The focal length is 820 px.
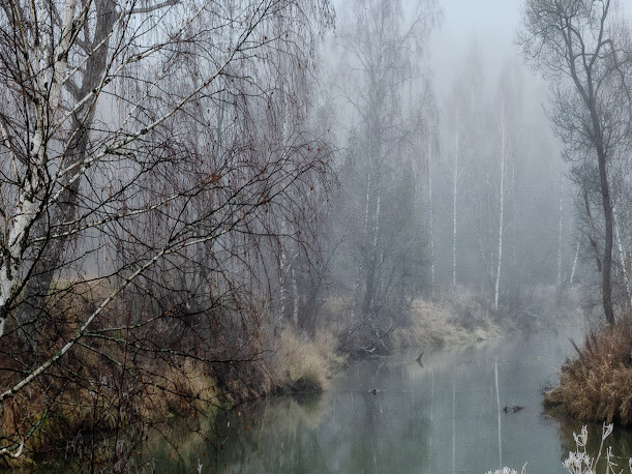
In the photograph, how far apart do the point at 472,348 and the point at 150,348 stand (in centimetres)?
2570

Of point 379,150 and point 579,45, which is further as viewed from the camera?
point 379,150

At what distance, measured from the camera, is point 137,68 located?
643 cm

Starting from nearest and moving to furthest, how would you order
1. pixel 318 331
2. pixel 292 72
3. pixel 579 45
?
1. pixel 292 72
2. pixel 579 45
3. pixel 318 331

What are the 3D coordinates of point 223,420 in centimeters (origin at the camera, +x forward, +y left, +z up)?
(1465, 166, -331)

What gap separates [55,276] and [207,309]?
14.6ft

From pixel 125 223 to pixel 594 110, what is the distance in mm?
13153

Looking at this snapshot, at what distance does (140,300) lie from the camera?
8351 mm

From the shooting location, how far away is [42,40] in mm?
5387

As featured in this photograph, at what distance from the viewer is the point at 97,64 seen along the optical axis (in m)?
8.13

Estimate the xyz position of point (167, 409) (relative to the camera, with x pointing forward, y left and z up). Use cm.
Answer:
(1189, 217, -252)

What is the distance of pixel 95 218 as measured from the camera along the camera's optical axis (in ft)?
18.6

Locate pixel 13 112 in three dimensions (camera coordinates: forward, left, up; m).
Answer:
(6.41, 2.27, 0.92)

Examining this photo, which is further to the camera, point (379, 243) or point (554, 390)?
point (379, 243)

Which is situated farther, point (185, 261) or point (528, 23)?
point (528, 23)

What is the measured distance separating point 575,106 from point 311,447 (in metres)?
11.1

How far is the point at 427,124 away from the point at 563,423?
20.0m

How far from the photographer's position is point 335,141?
27.3 m

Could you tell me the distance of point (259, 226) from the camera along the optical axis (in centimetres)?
1365

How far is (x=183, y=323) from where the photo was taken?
5141 mm

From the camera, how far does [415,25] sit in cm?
2903

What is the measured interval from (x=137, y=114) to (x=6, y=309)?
1579 millimetres

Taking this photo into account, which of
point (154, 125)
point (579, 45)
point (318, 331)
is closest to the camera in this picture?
point (154, 125)
